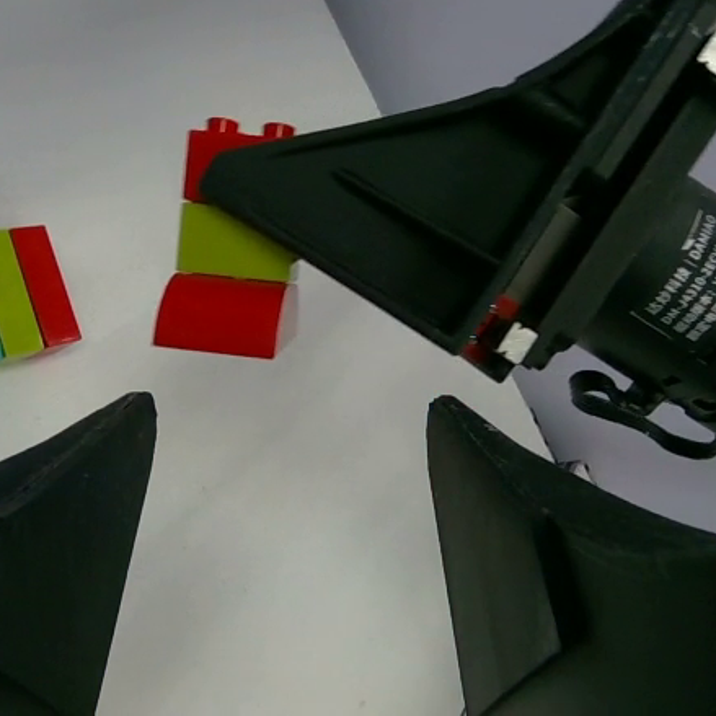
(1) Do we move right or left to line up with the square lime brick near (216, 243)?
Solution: left
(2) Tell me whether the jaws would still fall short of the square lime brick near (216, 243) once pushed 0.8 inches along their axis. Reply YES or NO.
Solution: YES
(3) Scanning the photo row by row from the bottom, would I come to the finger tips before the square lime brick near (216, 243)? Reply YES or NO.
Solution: YES
